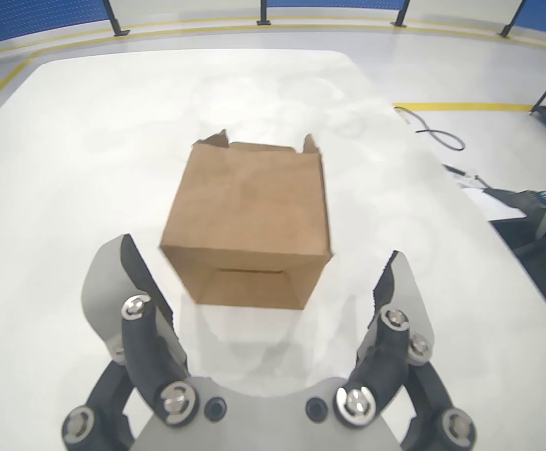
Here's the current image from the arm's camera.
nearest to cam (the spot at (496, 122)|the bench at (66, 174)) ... bench at (66, 174)
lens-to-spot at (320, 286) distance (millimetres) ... 184
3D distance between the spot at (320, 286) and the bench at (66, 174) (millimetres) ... 285
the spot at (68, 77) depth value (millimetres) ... 386
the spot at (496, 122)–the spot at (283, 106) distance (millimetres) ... 1929
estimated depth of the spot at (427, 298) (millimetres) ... 183
